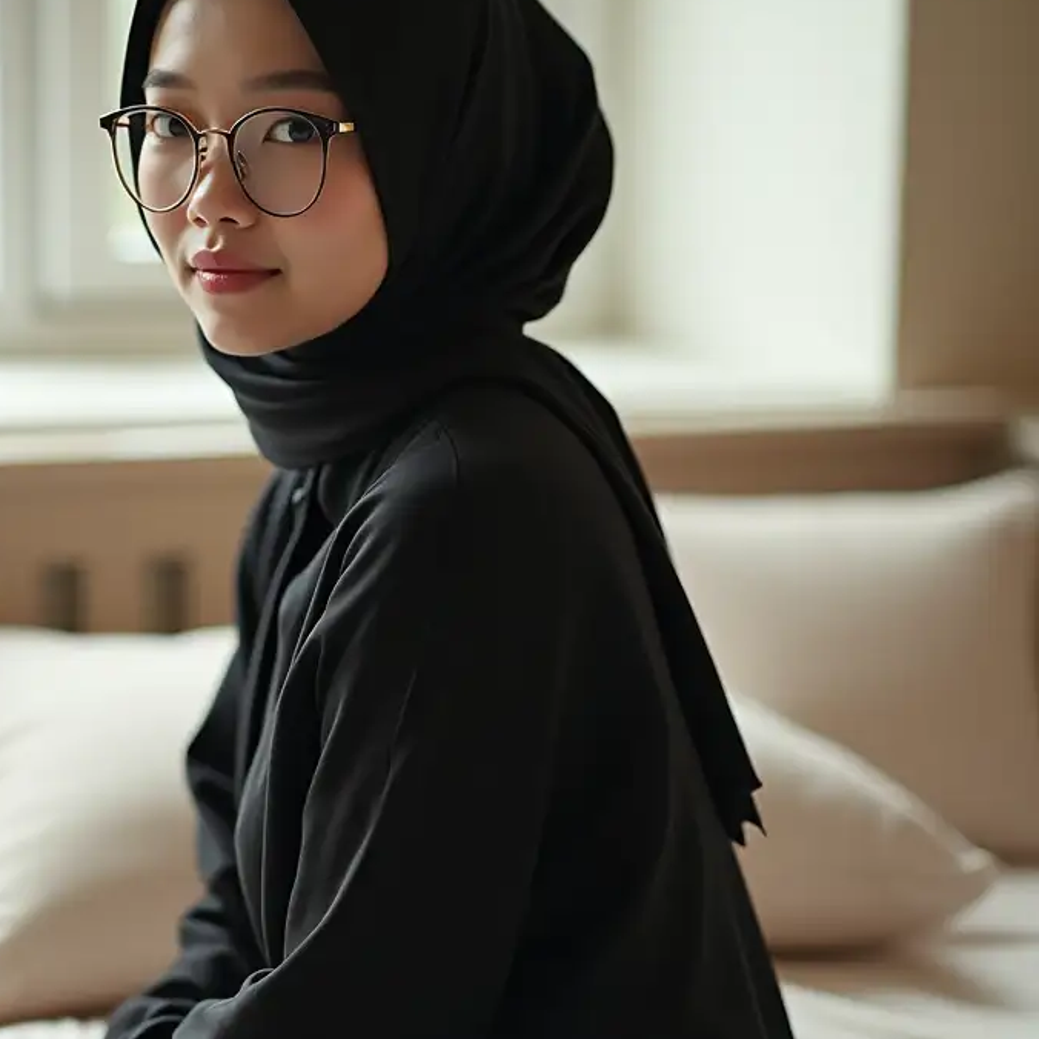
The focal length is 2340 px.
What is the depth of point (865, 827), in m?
1.86
